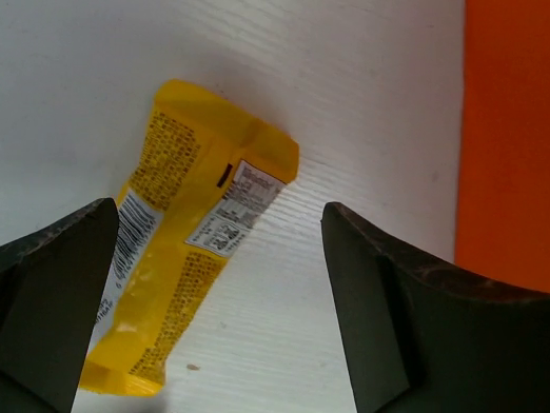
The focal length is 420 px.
The camera sees the chip bag at (215, 164) at a depth of 15.7cm.
